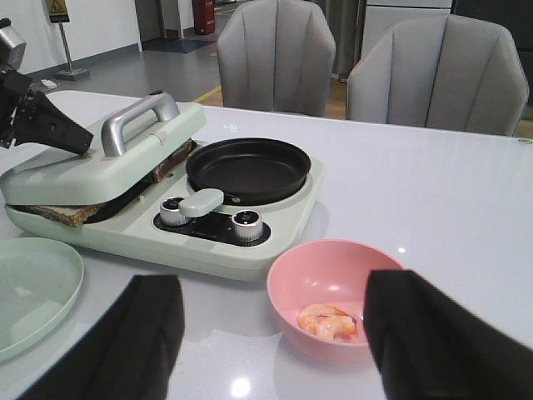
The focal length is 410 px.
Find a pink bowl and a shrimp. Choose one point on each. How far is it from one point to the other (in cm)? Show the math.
Pink bowl: at (326, 271), depth ≈ 41.4 cm
Shrimp: at (321, 320), depth ≈ 38.0 cm
Gap across the image ≈ 4.0 cm
Depth gap = 41.4 − 38.0 = 3.4 cm
Straight-line distance = √(gap across the image² + depth gap²) = √(4.0² + 3.4²) = 5.2 cm
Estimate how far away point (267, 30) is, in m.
1.695
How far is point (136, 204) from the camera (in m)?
0.483
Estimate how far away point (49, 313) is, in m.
0.406
